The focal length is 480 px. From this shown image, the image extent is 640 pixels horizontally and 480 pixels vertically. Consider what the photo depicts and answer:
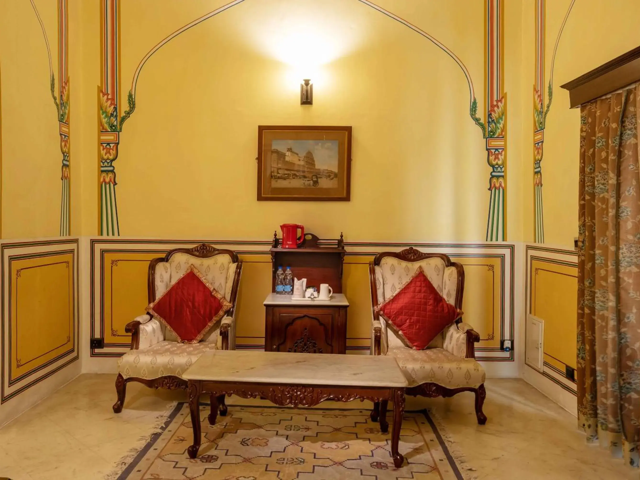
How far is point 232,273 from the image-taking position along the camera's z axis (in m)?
4.29

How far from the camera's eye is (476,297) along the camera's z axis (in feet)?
15.6

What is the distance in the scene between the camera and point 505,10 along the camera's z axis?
15.5 ft

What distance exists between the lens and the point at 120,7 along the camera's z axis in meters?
4.63

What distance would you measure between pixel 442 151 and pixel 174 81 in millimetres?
2705

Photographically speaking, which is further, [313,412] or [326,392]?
[313,412]

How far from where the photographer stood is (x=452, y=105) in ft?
15.5

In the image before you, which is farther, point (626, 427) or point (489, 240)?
point (489, 240)

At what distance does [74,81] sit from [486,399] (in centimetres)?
473

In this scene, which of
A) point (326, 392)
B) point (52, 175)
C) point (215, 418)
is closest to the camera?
point (326, 392)

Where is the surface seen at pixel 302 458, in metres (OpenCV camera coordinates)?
(-0.11, 1.36, 3.00)

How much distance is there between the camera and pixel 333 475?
2.80 m

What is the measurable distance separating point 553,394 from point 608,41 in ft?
9.09

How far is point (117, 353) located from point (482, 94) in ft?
14.4

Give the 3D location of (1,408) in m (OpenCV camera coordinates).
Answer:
(-2.31, 1.22, 3.42)

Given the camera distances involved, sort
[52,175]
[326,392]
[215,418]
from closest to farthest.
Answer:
[326,392]
[215,418]
[52,175]

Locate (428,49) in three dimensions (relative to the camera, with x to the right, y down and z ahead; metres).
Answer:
(1.06, -1.86, 4.72)

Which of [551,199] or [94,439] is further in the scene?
[551,199]

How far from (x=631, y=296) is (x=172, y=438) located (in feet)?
10.2

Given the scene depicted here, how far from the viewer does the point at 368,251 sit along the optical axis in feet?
15.5

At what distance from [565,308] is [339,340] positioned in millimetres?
1856

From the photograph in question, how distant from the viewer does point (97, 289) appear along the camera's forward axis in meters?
4.67

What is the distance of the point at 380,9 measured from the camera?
15.4 ft
